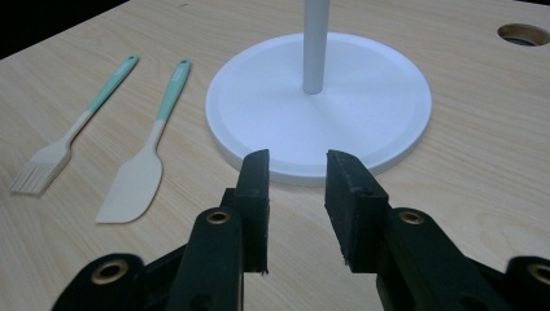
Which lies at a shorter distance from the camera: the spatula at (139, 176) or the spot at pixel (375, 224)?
the spot at pixel (375, 224)
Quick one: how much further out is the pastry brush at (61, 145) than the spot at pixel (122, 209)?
about 4.4cm
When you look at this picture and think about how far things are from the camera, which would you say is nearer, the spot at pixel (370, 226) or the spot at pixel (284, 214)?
the spot at pixel (370, 226)
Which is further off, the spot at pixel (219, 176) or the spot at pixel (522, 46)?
the spot at pixel (522, 46)
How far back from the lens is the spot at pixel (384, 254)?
about 7.4cm
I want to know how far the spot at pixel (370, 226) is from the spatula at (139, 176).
about 21.1cm
